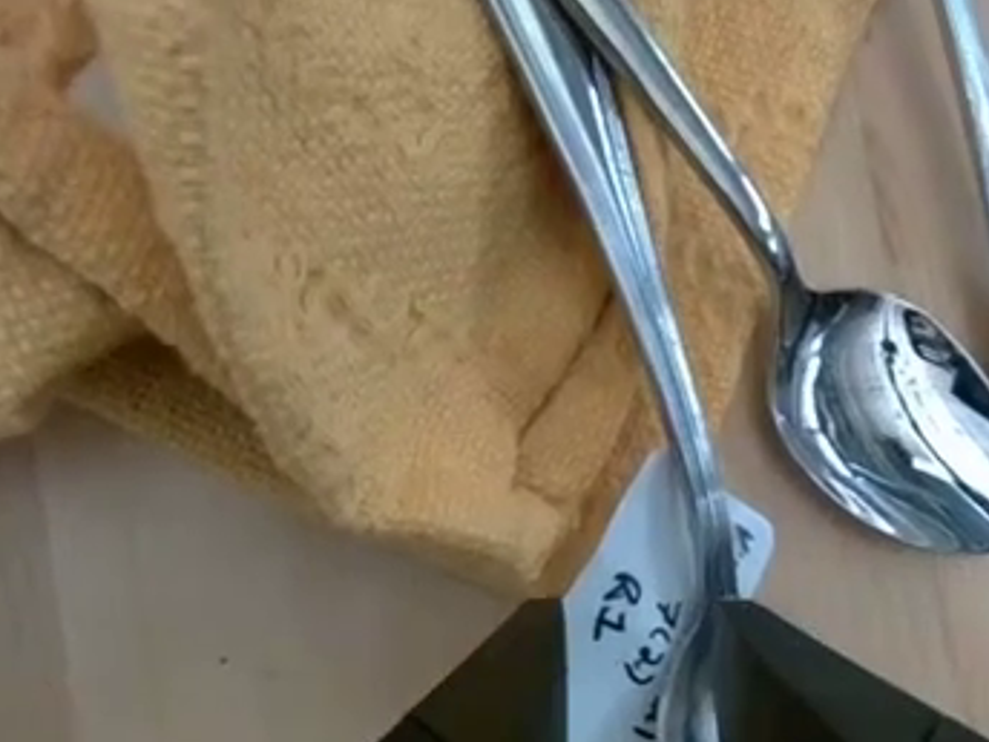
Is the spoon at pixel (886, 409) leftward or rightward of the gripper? right
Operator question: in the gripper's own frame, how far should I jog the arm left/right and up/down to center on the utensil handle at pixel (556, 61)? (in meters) left: 0.008 m, then up: 0.066 m
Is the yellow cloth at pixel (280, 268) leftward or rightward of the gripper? left
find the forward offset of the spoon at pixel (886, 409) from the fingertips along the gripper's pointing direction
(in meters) 0.049 m
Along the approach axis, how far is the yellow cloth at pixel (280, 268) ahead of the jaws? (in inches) 0.3 in
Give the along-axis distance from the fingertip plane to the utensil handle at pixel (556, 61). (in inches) 1.8 in
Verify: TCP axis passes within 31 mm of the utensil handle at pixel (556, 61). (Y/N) N
